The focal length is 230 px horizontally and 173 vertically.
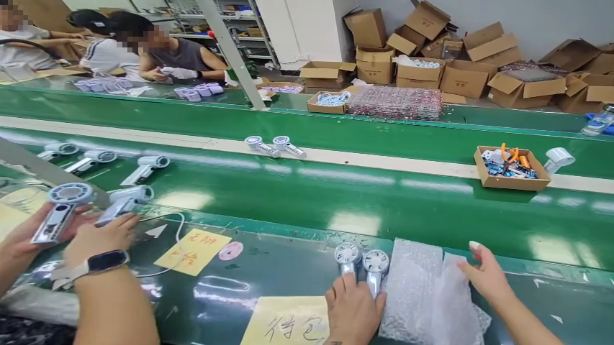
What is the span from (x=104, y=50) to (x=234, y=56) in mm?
1660

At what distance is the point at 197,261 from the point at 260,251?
0.142 meters

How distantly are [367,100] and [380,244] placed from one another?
2.766 ft

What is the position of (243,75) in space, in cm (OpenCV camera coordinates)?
(-28.8, -60.1, 112.3)

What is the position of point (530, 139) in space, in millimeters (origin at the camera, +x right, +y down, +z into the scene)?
(1170, -205, 886)

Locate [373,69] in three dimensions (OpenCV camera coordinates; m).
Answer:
(0.839, -1.865, 2.763)

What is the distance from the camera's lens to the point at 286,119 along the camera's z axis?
132.3cm

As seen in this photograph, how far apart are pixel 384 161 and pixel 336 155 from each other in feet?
0.636

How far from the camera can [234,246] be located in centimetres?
72.3

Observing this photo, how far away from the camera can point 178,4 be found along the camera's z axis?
11.813ft

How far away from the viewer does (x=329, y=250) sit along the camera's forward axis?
635 mm

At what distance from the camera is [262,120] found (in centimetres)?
139.6

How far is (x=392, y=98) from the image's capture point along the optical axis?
1003mm

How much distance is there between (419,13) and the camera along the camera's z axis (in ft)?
7.634

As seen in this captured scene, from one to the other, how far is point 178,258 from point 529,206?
0.999 m

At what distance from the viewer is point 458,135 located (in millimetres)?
1010

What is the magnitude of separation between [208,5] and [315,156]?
829mm

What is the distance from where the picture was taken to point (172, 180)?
3.381 ft
